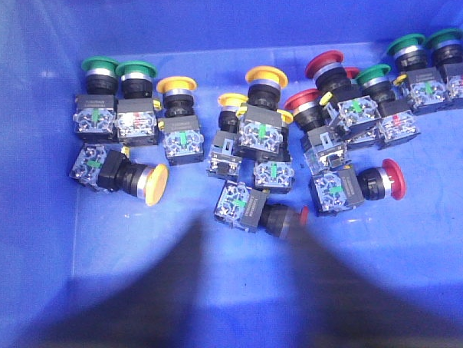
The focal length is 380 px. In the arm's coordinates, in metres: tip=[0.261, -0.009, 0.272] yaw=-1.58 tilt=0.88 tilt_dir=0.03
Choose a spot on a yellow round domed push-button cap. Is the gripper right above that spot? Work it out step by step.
Yellow round domed push-button cap: at (157, 179)
Going straight down, the gripper lands at: (241, 325)
Gap right in the image ≈ -0.074 m
Gap up in the image ≈ 0.107 m
Image right, in the arm's axes = (cos(yaw), sin(yaw)) = (cos(-1.58), sin(-1.58)) = (-0.009, -1.000)
Image up, in the arm's axes = (-sin(yaw), cos(yaw)) = (1.000, -0.009)
Move = gap right * image right + gap up * image up = -0.074 * (-0.009, -1.000) + 0.107 * (1.000, -0.009) = (0.108, 0.073) m
New position = tip + move = (0.261, -0.009) + (0.108, 0.073) = (0.369, 0.064) m
Distance to move = sqrt(0.108^2 + 0.073^2) = 0.130 m
Lined up (within 0.02 m)? 0.130 >= 0.02, so no
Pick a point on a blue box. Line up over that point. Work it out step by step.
Blue box: at (73, 244)
Going straight down, the gripper lands at: (241, 325)
Gap right in the image ≈ -0.145 m
Gap up in the image ≈ 0.059 m
Image right, in the arm's axes = (cos(yaw), sin(yaw)) = (cos(-1.58), sin(-1.58)) = (-0.009, -1.000)
Image up, in the arm's axes = (-sin(yaw), cos(yaw)) = (1.000, -0.009)
Move = gap right * image right + gap up * image up = -0.145 * (-0.009, -1.000) + 0.059 * (1.000, -0.009) = (0.060, 0.144) m
New position = tip + move = (0.261, -0.009) + (0.060, 0.144) = (0.321, 0.135) m
Distance to move = sqrt(0.060^2 + 0.144^2) = 0.156 m
Lined up before the move (within 0.02 m)? 0.156 >= 0.02, so no
